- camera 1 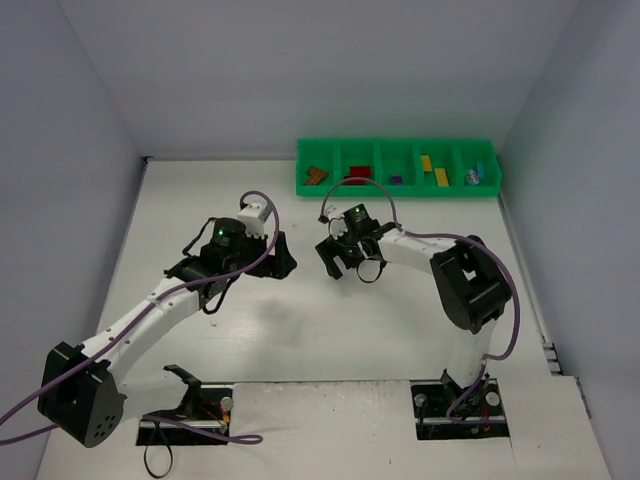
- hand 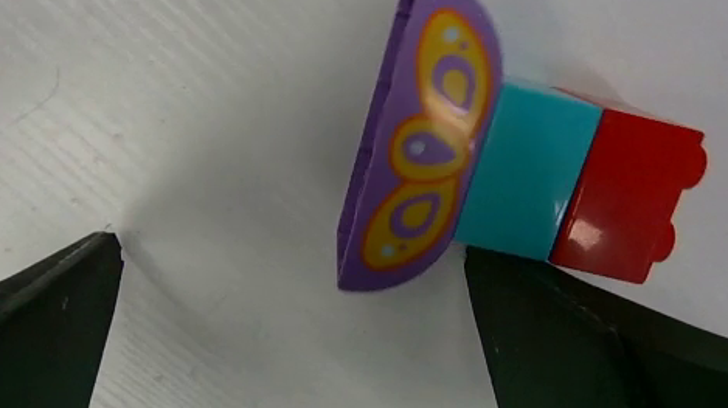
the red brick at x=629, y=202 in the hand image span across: 2.0 cm
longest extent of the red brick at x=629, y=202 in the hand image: 3.1 cm
